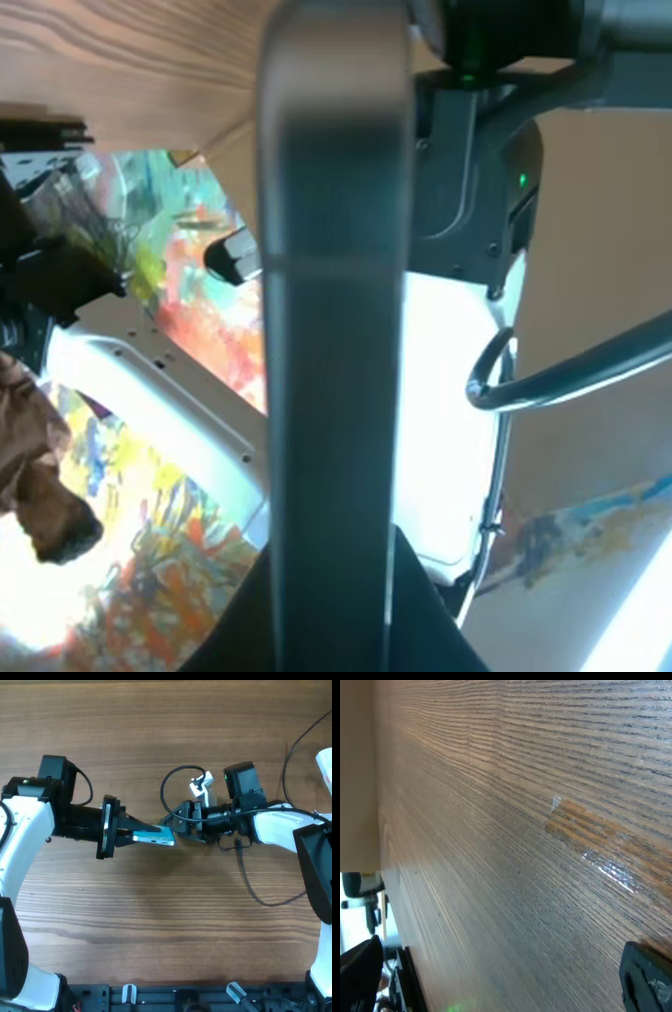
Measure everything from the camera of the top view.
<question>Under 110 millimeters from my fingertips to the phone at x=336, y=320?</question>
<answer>yes</answer>
